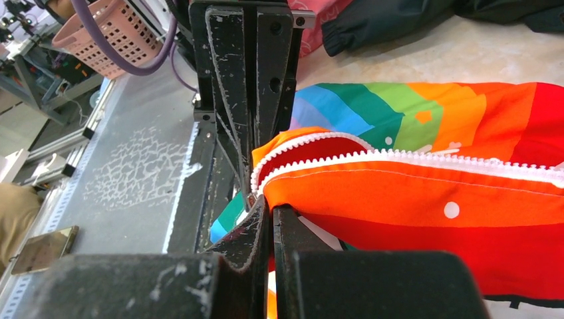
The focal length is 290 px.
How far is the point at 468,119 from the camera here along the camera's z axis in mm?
269

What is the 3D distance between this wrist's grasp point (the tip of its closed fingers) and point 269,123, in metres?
0.055

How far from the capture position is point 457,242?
14.9cm

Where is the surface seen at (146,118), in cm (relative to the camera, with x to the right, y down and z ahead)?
(-32.1, -10.2, 67.7)

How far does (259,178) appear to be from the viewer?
155mm

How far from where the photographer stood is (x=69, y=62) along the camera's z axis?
295.9cm

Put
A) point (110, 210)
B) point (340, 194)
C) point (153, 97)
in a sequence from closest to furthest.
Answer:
point (340, 194) < point (110, 210) < point (153, 97)

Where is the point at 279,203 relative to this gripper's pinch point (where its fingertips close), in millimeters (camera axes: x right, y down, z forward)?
(3, -2, -22)

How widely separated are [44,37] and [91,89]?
2.077ft

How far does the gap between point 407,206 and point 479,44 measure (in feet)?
1.110

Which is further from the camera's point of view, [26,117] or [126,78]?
[26,117]

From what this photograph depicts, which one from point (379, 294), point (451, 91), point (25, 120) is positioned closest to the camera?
point (379, 294)

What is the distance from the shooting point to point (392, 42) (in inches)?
17.25

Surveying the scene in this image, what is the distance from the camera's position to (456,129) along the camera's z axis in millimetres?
272

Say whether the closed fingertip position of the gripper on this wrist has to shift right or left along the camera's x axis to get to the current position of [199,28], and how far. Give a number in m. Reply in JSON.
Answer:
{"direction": "left", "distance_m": 0.046}

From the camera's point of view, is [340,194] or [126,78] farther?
[126,78]

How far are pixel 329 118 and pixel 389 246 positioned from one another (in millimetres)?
263

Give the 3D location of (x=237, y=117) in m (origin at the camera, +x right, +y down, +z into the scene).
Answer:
(-0.028, -0.027, 0.179)

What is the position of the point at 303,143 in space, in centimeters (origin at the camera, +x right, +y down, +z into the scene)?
(1.2, -1.0, 16.1)

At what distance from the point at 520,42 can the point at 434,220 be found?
33.0cm

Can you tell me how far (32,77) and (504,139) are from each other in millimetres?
4027

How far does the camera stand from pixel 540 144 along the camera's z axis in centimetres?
24.6

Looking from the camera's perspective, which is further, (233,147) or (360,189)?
(233,147)

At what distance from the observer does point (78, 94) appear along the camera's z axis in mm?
3026

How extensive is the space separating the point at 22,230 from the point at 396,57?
0.859m

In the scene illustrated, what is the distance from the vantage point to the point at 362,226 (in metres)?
0.142

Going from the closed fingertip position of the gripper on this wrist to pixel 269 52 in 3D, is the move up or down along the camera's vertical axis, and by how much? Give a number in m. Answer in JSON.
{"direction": "up", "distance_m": 0.086}
